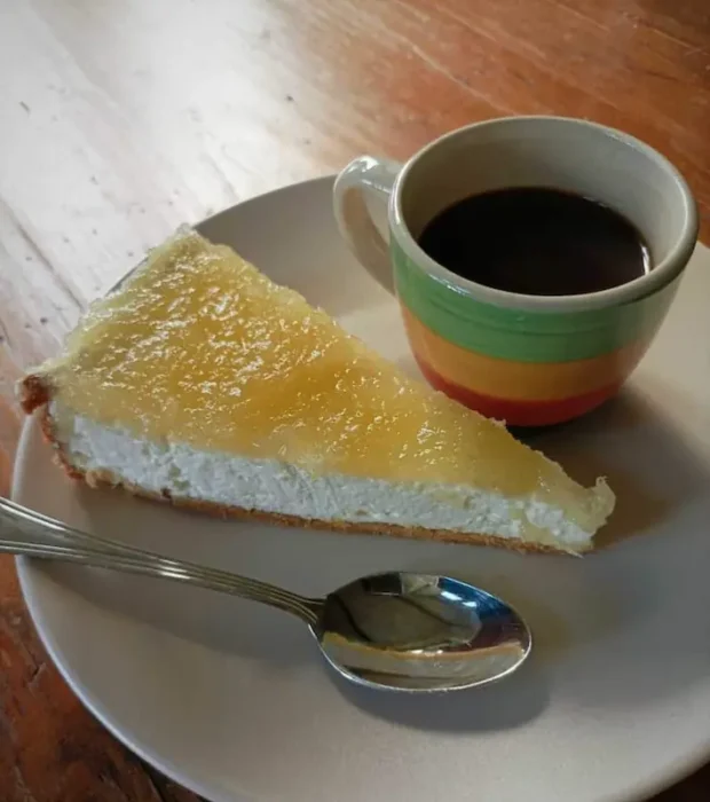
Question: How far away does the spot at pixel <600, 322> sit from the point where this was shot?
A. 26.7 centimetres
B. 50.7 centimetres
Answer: A.

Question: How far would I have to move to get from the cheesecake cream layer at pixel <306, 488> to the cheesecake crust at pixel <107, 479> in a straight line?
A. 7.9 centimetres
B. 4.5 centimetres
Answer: B.

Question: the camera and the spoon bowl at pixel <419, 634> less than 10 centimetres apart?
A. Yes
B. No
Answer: B.

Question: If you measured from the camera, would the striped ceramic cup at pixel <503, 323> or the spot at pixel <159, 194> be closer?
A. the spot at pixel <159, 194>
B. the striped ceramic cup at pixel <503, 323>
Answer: B.

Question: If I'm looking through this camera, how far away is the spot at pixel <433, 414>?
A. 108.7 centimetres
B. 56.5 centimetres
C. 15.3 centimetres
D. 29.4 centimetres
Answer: D.

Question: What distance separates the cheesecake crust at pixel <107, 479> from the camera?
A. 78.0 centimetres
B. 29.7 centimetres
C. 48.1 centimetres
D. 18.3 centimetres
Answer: B.

